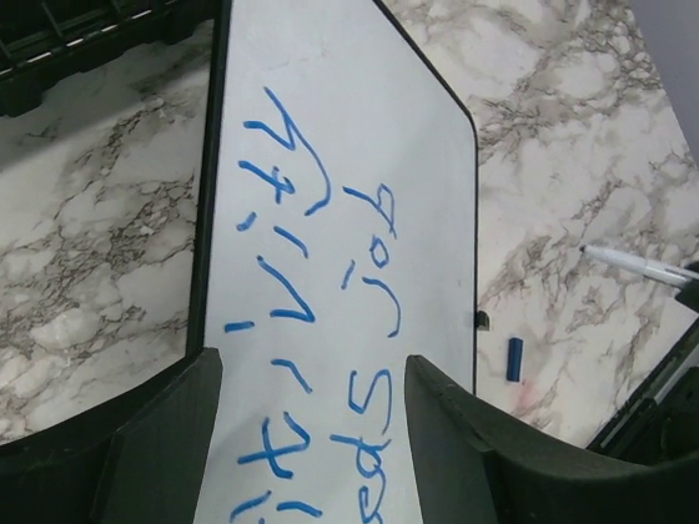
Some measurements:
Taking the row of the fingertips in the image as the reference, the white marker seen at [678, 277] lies above it.
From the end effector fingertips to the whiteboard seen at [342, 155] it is 0.148 m.
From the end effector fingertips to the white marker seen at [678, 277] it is 0.207 m.
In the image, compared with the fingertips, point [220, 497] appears lower.
